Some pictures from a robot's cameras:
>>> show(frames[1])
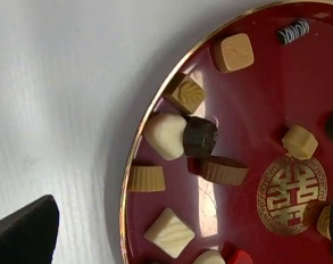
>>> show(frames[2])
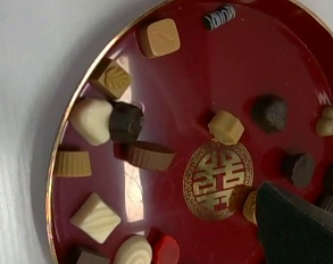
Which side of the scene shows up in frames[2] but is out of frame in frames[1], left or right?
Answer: Right.
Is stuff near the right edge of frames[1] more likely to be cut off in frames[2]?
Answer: No.
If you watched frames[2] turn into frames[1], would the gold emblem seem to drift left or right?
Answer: Right.
